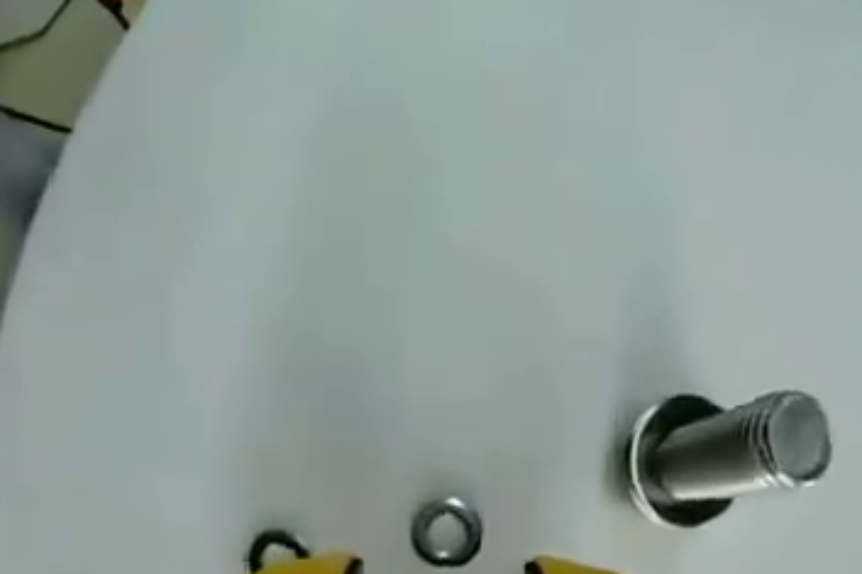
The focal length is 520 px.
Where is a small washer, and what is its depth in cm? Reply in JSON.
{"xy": [455, 548], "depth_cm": 13.4}
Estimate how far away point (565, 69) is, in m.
0.187
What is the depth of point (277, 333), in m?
0.155
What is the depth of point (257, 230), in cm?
16.7
